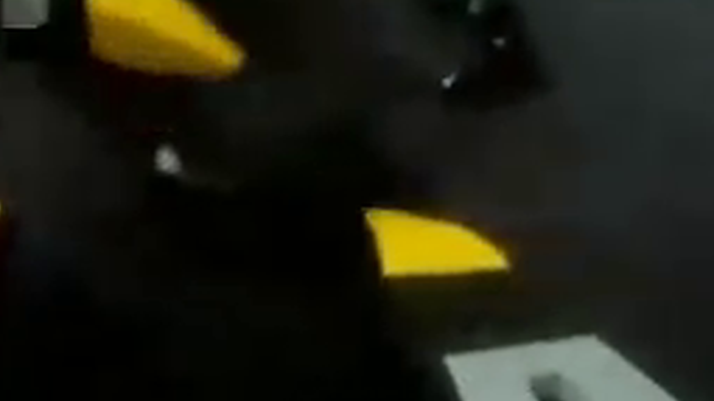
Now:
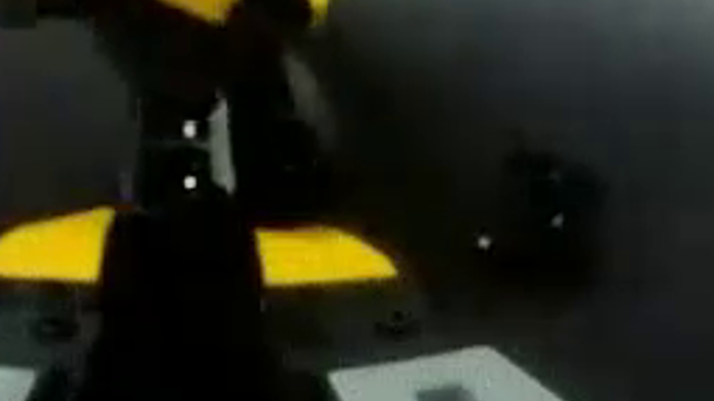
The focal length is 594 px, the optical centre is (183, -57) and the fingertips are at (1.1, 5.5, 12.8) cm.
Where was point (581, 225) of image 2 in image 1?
[516, 37]
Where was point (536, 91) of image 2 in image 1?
out of view
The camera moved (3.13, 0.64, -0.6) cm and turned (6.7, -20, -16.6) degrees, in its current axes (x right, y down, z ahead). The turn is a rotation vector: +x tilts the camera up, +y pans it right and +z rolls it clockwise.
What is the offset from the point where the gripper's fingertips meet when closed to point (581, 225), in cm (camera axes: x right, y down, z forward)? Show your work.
Same point in image 1: (516, 37)
Lens distortion: too large to triangulate
Depth ≈ 13.4 cm
Right of the camera ≈ 12.0 cm
Down from the camera ≈ 8.5 cm
Offset = (right, down, depth) - fingertips = (12.0, 8.5, 13.4) - (1.1, 5.5, 12.8) = (10.9, 3.0, 0.6) cm
If I closed now, would that point be between the fingertips? no
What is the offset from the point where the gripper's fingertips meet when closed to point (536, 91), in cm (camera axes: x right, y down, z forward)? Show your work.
Same point in image 1: out of view, so can't triangulate
Depth ≈ 22.4 cm
Right of the camera ≈ 15.7 cm
Down from the camera ≈ 6.5 cm
Offset = (right, down, depth) - fingertips = (15.7, 6.5, 22.4) - (1.1, 5.5, 12.8) = (14.6, 1.0, 9.6) cm
If I closed now, would that point be between the fingertips? no
